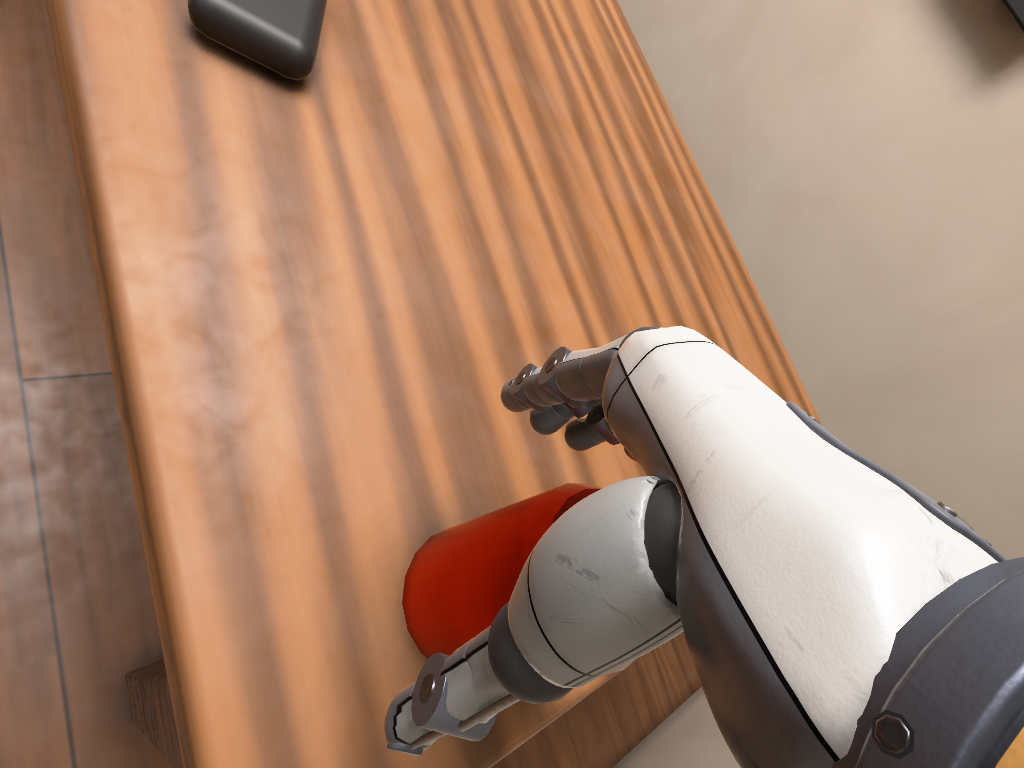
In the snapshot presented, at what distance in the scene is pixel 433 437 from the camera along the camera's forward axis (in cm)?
34.6

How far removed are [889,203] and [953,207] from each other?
0.11 metres

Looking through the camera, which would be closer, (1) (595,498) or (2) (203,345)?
(1) (595,498)

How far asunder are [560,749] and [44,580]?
0.96 m

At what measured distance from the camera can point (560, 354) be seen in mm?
183

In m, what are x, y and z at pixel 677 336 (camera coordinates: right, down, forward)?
(0.040, -0.011, 0.130)

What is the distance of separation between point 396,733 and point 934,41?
140.9 centimetres

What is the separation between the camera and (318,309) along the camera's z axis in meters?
0.33

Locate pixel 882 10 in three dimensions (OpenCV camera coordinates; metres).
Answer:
(0.733, -0.739, 1.071)

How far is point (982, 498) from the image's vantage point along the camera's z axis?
1.04m

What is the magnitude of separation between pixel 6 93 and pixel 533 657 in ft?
4.54

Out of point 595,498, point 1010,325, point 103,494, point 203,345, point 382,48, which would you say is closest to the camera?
point 595,498

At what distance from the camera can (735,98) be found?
130.4 cm

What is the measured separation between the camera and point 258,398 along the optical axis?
11.45 inches

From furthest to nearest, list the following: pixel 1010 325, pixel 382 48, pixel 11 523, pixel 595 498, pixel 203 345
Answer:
pixel 1010 325, pixel 11 523, pixel 382 48, pixel 203 345, pixel 595 498

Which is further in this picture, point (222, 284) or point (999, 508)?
point (999, 508)

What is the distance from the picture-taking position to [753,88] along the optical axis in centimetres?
127.0

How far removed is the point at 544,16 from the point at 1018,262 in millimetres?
941

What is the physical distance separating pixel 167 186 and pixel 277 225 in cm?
5.9

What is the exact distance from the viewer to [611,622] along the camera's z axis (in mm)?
96

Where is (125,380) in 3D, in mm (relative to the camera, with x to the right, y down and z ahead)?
(-187, -2, 262)

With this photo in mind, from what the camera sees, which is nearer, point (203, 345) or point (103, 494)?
point (203, 345)

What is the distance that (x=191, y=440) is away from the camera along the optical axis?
264mm
